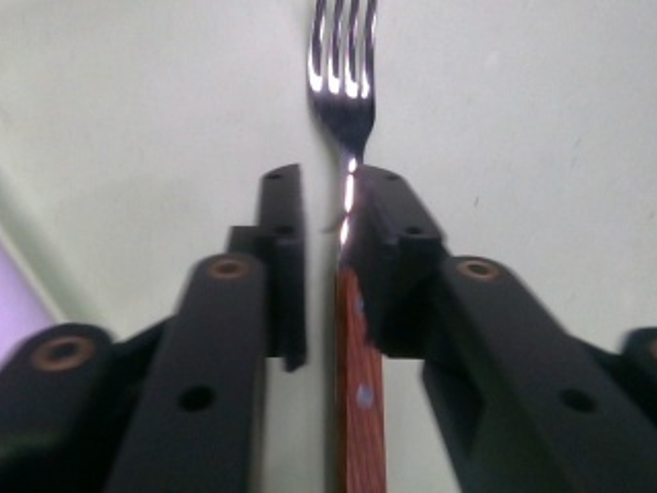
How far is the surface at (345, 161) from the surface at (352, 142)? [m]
0.007

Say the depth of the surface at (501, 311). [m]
0.072

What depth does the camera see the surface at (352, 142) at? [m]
0.151

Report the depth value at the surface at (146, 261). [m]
0.128

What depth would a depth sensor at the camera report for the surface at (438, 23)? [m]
0.168

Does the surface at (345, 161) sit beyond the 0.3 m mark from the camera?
Nope.

